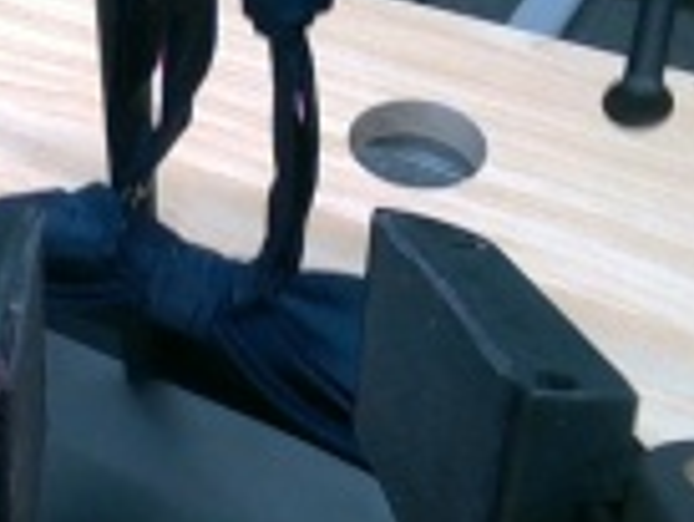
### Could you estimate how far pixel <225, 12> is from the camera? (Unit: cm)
46.3 centimetres

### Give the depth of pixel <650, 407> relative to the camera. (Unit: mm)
345 millimetres

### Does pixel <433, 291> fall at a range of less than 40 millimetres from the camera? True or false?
false

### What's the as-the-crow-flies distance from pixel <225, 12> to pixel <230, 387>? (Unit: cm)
19.8 centimetres

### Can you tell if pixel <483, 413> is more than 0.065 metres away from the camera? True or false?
true

